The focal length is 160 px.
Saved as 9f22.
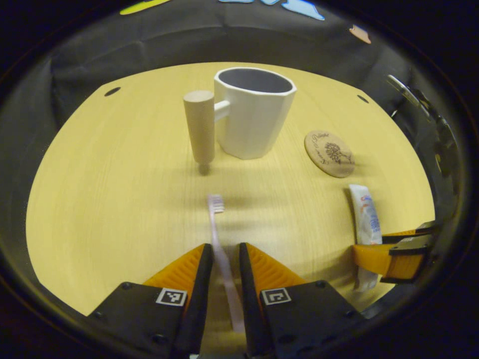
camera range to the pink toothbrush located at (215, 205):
16.8 cm.
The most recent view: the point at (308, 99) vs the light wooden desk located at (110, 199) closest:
The light wooden desk located at (110, 199).
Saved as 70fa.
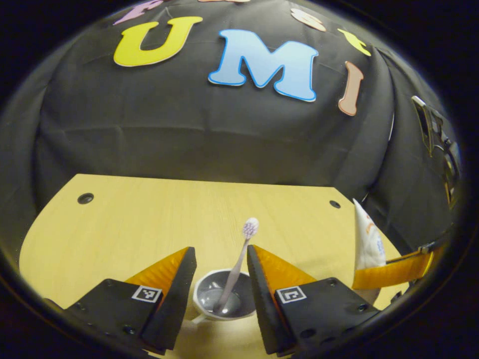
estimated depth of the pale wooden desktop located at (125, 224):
30.0 cm.
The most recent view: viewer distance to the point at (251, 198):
54.1 cm.
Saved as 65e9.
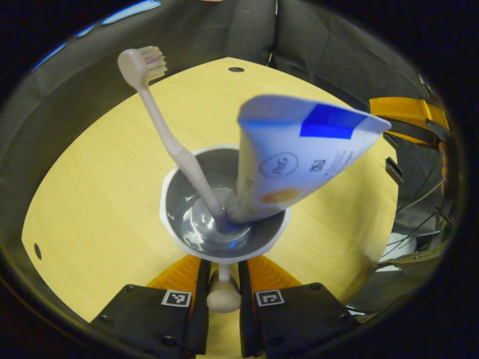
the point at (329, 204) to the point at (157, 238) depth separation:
5.2 cm.
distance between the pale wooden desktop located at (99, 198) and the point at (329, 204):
40.9 cm.
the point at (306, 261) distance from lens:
19.8 cm.
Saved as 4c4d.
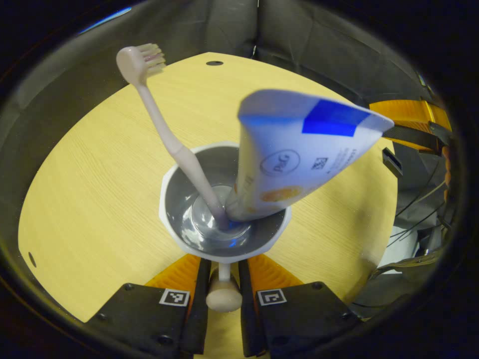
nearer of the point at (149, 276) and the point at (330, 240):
The point at (149, 276).
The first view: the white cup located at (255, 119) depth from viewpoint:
14.2 cm.
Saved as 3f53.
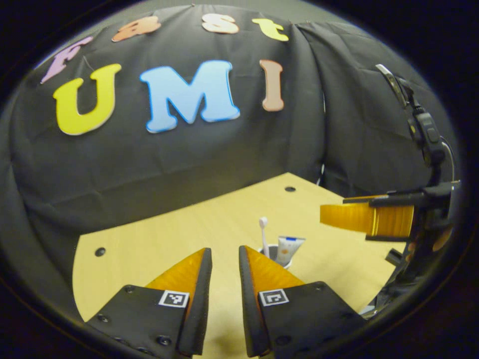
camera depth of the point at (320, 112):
78.6 cm.
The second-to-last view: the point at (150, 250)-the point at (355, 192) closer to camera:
The point at (150, 250).
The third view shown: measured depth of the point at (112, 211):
19.4 cm.
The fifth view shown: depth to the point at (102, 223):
45.4 cm.
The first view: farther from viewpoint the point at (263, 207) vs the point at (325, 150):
The point at (325, 150).
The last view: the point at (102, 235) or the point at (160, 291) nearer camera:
The point at (160, 291).
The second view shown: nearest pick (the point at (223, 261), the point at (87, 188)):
The point at (223, 261).
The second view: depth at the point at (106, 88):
32.4 cm.
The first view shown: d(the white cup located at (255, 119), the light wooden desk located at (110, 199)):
20.8 cm.
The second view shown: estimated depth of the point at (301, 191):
66.0 cm.
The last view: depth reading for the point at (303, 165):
92.5 cm.
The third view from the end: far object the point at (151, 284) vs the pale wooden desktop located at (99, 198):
The pale wooden desktop located at (99, 198).
